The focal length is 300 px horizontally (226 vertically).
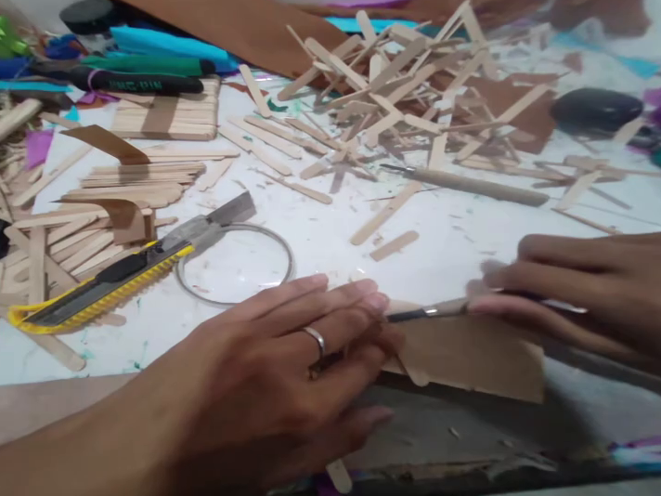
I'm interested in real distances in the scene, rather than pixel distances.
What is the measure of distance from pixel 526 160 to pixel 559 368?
214 mm

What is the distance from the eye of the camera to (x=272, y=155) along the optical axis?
256mm

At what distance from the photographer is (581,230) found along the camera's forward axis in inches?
9.51

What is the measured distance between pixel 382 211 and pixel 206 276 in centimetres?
14.9

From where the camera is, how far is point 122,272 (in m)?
0.18

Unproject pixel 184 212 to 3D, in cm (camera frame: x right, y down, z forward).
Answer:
(-11.8, -3.7, 22.6)

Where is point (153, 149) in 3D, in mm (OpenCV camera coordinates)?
(-160, -118, 249)

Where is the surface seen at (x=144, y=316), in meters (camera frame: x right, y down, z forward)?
(-0.127, 0.062, 0.189)

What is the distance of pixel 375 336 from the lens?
17.3 cm

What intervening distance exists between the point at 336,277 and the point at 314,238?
43 mm

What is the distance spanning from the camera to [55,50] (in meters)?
0.29

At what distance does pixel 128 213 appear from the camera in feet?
0.66

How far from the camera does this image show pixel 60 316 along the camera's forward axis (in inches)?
6.86

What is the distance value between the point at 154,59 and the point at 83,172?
0.546ft

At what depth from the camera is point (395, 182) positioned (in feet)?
0.83

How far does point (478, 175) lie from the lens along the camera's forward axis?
0.860ft

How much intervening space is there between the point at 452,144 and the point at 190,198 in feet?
0.78

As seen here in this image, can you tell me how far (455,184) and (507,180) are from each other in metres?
0.05
